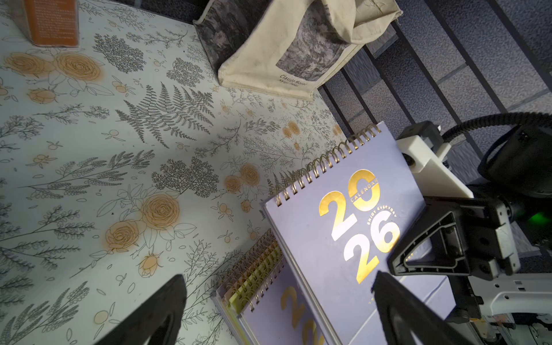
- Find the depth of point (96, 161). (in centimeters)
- Roughly 20.9 cm
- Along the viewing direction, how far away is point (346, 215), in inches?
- Roughly 6.9 in
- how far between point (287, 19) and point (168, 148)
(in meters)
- Roughly 0.293 m
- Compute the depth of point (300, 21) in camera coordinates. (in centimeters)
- Roughly 36.8 cm
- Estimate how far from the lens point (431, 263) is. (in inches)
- Roughly 7.7 in
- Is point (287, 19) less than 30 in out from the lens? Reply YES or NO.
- YES
